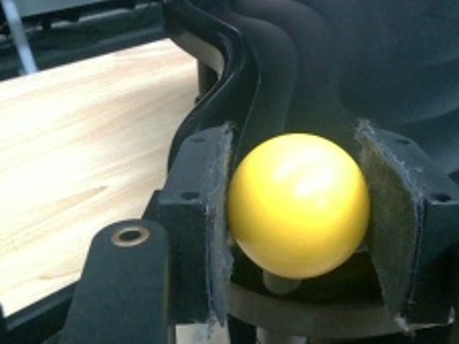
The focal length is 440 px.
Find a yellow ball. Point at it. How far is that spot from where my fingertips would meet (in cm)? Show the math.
Where the fingertips would meet: pixel (292, 181), depth ≈ 11.4 cm
Yellow ball: pixel (298, 205), depth ≈ 8.3 cm
Ahead = object depth - fingertip depth = 8.3 - 11.4 = -3.1 cm
Right of the fingertips ≈ -0.1 cm
Down from the fingertips ≈ 0.3 cm
Straight-line distance = √(ahead² + right² + down²) = √((-3.1)² + (-0.1)² + 0.3²) = 3.1 cm
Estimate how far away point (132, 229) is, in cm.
7.3
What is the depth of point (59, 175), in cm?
30.2
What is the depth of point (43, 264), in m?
0.243
